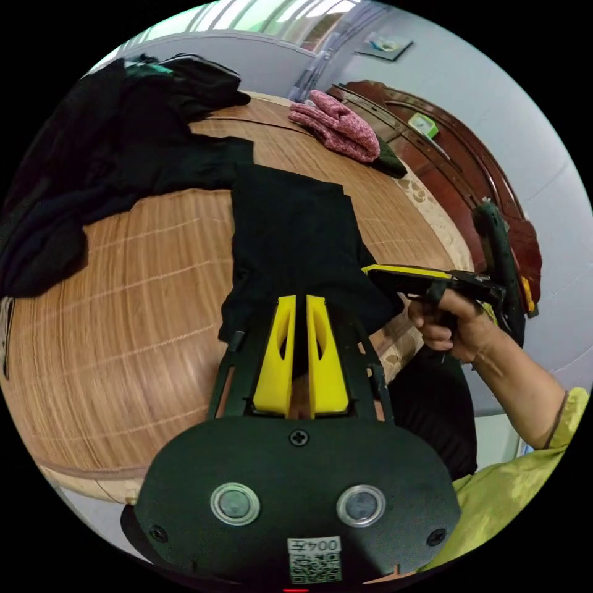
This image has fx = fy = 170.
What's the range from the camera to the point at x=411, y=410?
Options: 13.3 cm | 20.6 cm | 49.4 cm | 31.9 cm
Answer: 31.9 cm
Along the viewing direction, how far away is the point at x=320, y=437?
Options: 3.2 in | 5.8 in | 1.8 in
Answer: 1.8 in
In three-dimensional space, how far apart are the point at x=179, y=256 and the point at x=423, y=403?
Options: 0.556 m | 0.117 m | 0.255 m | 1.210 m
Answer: 0.556 m
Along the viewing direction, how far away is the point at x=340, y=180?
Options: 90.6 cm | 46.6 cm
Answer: 46.6 cm
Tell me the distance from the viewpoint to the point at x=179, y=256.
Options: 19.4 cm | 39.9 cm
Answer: 19.4 cm
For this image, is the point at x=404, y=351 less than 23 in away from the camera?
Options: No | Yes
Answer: Yes
